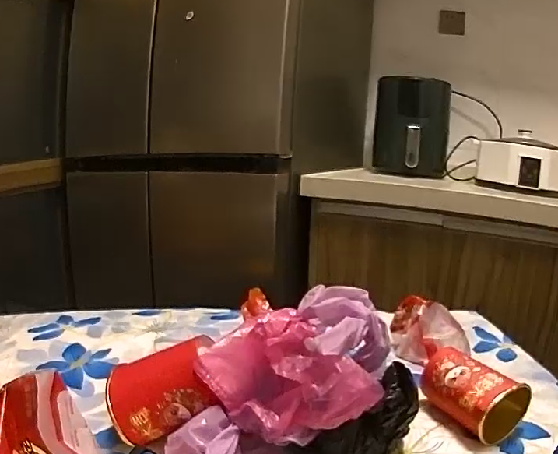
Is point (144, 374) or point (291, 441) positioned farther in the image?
point (144, 374)

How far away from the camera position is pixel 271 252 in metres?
1.06

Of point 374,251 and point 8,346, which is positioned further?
point 374,251

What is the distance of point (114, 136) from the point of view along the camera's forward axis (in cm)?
120.2

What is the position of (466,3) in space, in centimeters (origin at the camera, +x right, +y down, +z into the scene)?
(58.9, -79.1, 140.4)

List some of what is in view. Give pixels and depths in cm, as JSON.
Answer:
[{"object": "pink bag", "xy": [293, 376], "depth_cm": 30.0}]

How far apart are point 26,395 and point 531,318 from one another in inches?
40.20

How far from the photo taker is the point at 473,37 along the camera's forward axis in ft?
4.64

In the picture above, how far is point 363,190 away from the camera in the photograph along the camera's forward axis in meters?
1.07

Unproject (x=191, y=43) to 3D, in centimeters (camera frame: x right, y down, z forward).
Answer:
(-21.8, -43.8, 106.1)

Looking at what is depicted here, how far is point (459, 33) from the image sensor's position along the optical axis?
1.43 metres

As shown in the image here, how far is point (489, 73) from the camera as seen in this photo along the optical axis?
4.616 ft

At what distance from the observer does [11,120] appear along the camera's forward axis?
1.22m

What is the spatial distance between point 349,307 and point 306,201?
829mm

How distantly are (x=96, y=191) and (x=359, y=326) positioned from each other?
110.3 cm

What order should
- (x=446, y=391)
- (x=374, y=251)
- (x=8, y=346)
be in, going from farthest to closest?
1. (x=374, y=251)
2. (x=8, y=346)
3. (x=446, y=391)

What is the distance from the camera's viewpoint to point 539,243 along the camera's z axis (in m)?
0.93

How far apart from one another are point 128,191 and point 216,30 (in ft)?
1.50
